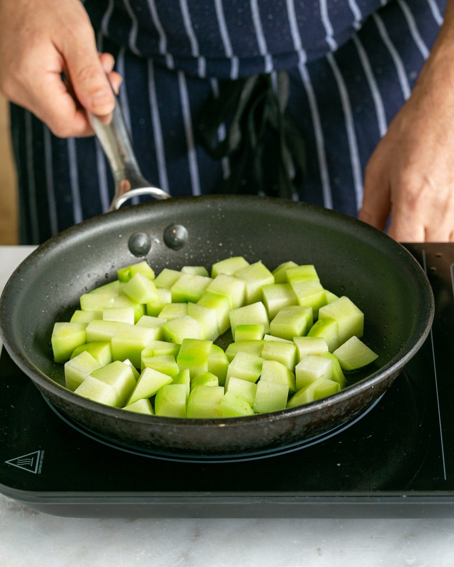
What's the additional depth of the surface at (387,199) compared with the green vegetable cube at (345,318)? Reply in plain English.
The difference in camera distance, the surface at (387,199) minus the green vegetable cube at (345,318), is 148mm.
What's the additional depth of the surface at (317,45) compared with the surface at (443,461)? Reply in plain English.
The difference in camera distance, the surface at (317,45) minus the surface at (443,461), is 301mm.
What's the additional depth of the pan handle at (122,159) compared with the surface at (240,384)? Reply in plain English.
The difference in camera distance, the pan handle at (122,159) minus the surface at (240,384), is 153mm.
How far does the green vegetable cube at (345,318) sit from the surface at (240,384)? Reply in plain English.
Taking depth into account, the surface at (240,384) and the green vegetable cube at (345,318) are 84mm apart.
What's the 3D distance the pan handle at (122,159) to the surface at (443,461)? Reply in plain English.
The distance from the pan handle at (122,159) to the surface at (443,461) is 320mm.
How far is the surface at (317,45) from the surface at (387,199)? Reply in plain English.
The Euclidean distance from the surface at (317,45) to the surface at (387,199) measures 163mm.
